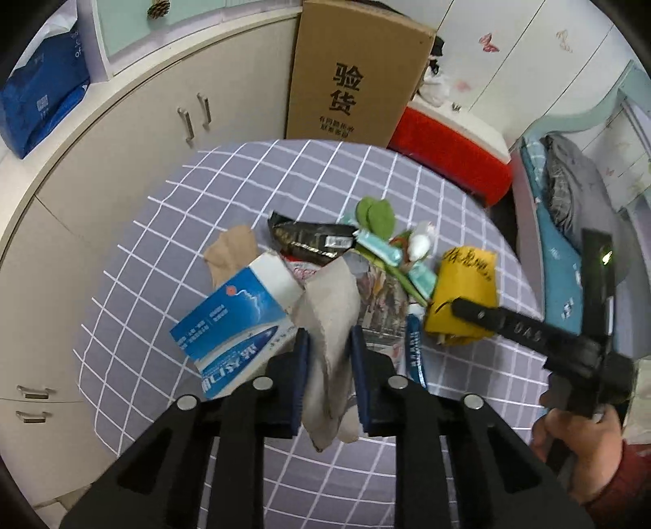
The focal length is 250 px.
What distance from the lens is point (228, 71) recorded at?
45.2cm

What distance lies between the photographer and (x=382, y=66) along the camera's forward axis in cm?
60.0

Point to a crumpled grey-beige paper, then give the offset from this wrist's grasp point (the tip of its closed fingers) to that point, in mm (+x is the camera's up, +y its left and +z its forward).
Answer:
(330,325), offset (10, -1, -19)

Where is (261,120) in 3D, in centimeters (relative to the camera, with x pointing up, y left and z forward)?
(56.0, 24.4, 78.3)

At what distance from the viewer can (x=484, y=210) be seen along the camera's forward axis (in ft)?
4.349

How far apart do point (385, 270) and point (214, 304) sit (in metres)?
0.151

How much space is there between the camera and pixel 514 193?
3.529 feet

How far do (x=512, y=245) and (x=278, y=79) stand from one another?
1544 mm

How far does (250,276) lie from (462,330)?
0.619 ft

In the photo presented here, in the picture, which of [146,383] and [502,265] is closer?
[146,383]

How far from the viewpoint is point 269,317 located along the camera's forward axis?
19.7cm

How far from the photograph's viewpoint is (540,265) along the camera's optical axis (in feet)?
2.467

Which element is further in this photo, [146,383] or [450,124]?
[450,124]

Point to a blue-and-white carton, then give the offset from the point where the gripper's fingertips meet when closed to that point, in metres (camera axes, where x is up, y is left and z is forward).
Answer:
(235, 325), offset (-0.009, 0.074, 0.059)

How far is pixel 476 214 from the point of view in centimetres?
30.8

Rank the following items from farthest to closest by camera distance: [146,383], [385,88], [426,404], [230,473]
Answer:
[385,88]
[146,383]
[426,404]
[230,473]

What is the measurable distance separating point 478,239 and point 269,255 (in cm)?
26.9

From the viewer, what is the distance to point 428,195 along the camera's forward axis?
0.300m

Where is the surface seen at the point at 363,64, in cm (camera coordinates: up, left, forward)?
(69.3, -12.0, 61.5)
